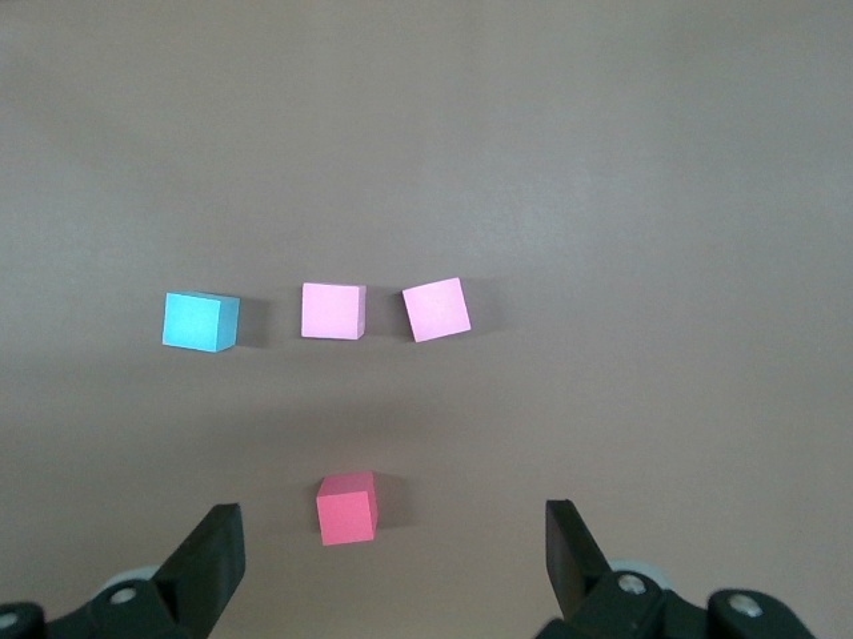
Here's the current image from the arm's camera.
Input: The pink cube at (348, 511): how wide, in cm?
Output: It's about 6.5cm across.
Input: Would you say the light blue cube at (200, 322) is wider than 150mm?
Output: No
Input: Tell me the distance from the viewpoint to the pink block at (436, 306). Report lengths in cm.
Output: 56.1cm.
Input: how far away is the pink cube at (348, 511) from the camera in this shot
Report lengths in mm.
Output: It's 584mm away.
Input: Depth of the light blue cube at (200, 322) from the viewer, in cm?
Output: About 56.5cm.
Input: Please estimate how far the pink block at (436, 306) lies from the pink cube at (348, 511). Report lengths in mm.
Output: I get 254mm.
